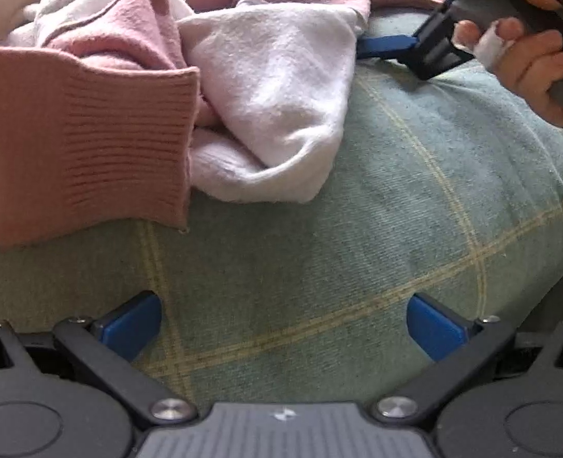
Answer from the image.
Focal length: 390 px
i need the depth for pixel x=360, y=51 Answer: 261 millimeters.
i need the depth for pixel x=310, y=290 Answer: 165 millimeters.
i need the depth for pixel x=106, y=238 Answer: 165 millimeters.
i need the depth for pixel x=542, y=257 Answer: 209 millimeters.
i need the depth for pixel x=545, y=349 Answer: 74 millimeters.
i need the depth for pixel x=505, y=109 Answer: 256 millimeters.
